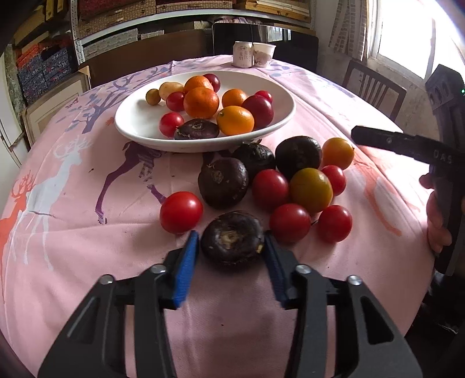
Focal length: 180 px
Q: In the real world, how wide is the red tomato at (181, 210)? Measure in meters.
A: 0.030
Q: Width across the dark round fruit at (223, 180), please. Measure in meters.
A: 0.039
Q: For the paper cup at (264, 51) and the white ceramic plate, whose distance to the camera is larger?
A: paper cup
